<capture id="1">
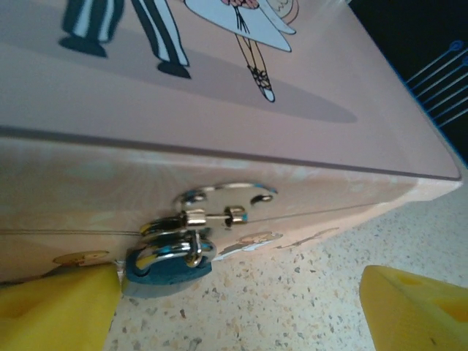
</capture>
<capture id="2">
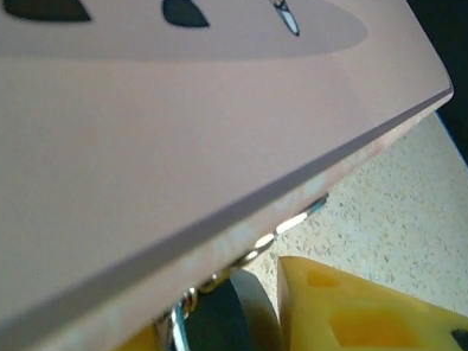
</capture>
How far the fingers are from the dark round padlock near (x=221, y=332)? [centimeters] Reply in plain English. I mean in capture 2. The gap is 1.5 centimetres.
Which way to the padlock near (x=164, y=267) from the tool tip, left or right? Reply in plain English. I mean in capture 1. I'm going with left.
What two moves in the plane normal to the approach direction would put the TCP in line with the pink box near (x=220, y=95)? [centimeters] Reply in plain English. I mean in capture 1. It needs 0.5 centimetres to the left and 5.9 centimetres up.
